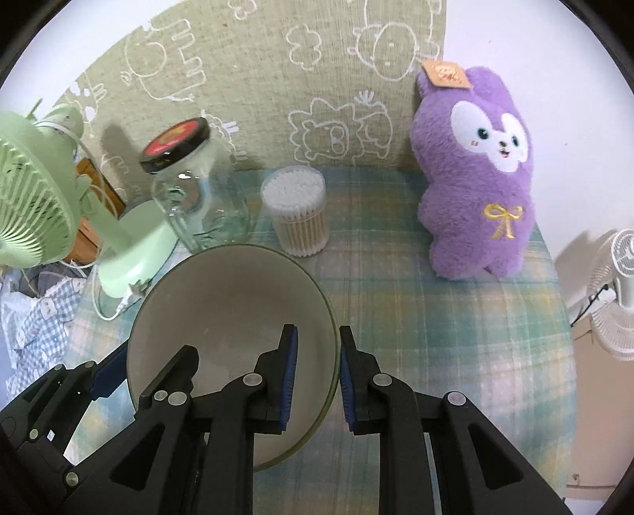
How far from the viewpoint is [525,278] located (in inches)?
7.92

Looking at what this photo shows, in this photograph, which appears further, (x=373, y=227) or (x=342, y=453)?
(x=373, y=227)

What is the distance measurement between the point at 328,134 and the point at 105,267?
361 mm

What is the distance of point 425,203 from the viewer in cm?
20.7

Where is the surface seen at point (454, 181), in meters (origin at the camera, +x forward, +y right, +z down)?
(0.172, 0.117, -0.075)

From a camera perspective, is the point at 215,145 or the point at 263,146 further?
the point at 263,146

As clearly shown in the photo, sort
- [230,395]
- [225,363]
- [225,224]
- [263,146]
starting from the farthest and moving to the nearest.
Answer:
[263,146] > [225,224] > [225,363] > [230,395]

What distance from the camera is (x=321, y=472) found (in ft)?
0.472

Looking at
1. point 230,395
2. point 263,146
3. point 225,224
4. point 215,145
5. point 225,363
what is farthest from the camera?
point 263,146

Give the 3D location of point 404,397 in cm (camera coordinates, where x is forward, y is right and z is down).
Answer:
(6.7, 2.9, 4.0)

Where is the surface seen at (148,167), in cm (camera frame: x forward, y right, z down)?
(15.6, -13.9, -8.6)

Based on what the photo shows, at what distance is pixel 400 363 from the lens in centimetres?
18.4

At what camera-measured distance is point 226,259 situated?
139 mm

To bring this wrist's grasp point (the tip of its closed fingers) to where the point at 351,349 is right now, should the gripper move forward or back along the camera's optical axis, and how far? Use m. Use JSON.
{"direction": "back", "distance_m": 0.032}

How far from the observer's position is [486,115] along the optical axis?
0.138 meters

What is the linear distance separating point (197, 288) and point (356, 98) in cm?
24.6

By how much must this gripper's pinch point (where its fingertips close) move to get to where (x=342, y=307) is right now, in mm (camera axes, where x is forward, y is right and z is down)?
(88, 23, -4)

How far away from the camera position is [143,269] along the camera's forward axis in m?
0.254

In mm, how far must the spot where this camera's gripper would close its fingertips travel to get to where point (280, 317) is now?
27

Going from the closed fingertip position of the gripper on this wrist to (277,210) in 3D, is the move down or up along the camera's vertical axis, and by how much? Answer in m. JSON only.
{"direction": "up", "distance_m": 0.087}

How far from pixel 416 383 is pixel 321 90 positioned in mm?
302

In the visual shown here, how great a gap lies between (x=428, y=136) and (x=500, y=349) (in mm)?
204

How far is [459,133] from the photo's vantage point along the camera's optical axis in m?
0.151

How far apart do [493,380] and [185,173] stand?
0.320 m

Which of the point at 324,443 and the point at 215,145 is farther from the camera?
the point at 215,145

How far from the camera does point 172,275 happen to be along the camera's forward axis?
0.441ft

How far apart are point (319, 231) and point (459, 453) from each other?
207mm
